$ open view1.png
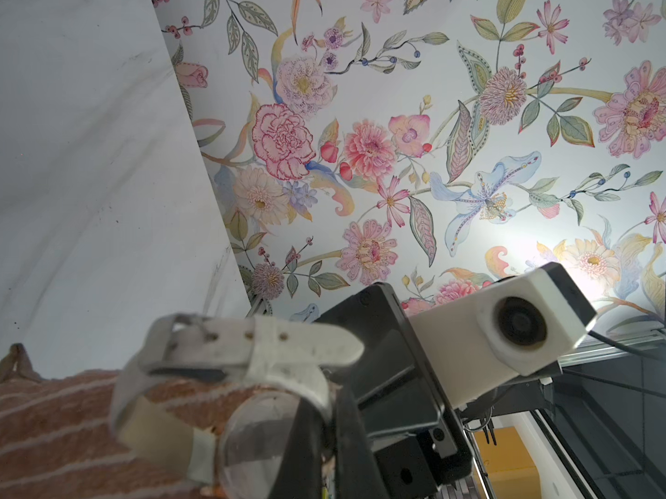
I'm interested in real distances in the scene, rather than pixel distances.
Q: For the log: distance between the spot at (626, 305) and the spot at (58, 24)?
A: Around 1.126 metres.
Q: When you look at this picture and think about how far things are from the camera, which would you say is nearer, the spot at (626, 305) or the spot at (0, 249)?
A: The spot at (0, 249).
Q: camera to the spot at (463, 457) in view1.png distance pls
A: Around 0.161 metres.
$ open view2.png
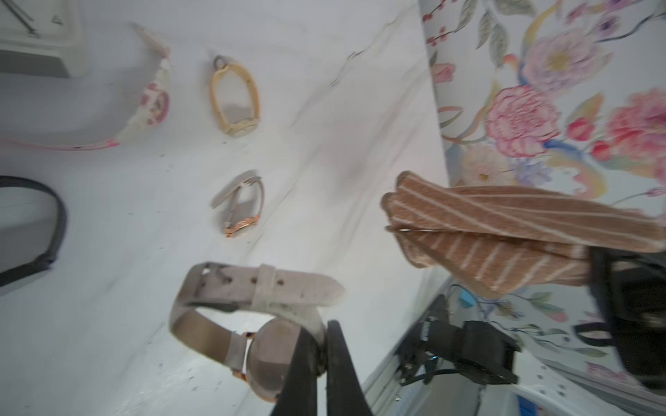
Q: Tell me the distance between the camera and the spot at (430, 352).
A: Around 0.445 metres.
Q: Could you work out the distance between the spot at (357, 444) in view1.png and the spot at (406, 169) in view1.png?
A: Around 0.644 metres.
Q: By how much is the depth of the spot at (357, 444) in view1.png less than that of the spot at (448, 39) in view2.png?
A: 0.522 metres.
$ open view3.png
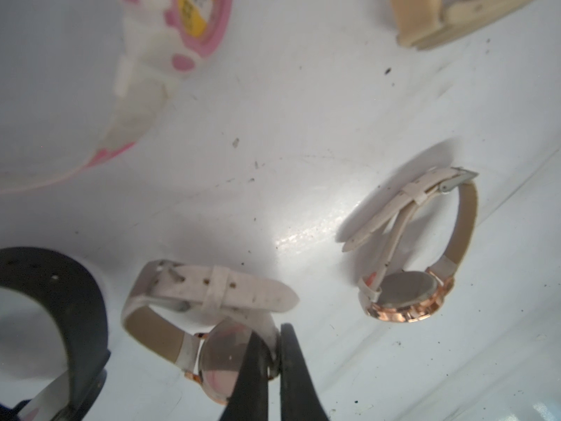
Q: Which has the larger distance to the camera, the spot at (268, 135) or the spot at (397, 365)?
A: The spot at (397, 365).
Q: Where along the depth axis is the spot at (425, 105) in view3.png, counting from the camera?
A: Around 0.084 metres.
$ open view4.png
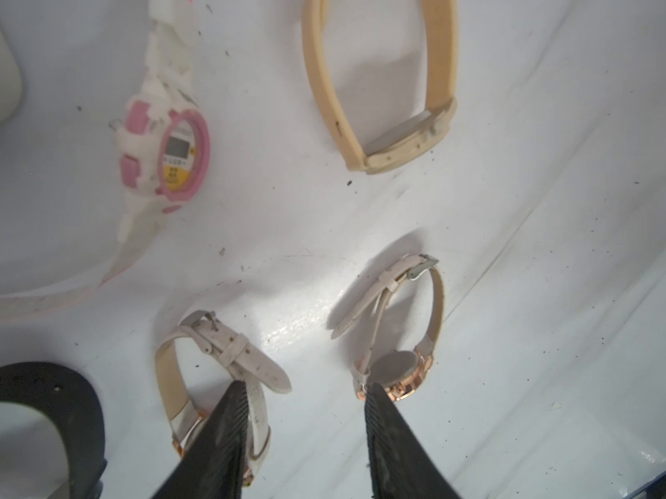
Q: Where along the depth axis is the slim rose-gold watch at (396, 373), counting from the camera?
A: Around 0.128 metres.
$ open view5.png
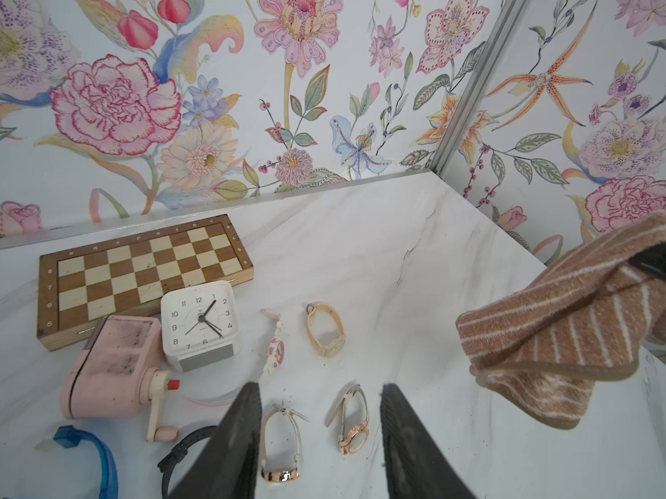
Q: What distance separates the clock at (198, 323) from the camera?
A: Around 0.334 metres.
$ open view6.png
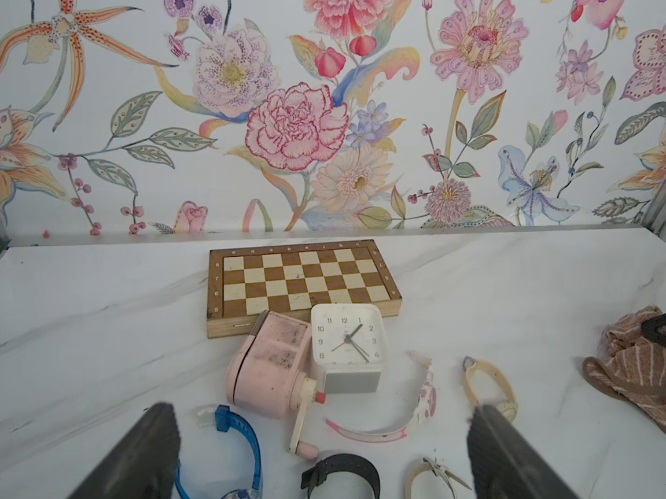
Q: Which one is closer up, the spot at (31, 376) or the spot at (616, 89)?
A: The spot at (31, 376).
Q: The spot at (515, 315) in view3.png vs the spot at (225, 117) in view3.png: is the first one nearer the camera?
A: No.
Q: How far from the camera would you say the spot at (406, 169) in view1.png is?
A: Around 0.664 metres.
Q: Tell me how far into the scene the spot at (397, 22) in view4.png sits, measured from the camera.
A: Around 0.099 metres.
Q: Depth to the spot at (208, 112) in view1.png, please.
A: Around 0.655 metres.
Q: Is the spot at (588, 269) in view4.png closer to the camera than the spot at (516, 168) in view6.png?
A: Yes.
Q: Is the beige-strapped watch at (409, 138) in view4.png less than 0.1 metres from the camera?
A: Yes.
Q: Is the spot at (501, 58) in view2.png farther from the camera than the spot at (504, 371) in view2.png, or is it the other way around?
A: The spot at (501, 58) in view2.png.
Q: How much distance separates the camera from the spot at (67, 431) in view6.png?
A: Around 0.373 metres.
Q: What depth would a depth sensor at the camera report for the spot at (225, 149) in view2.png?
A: Around 0.247 metres.
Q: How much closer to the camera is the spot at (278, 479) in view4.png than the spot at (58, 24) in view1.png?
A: 0.189 metres.
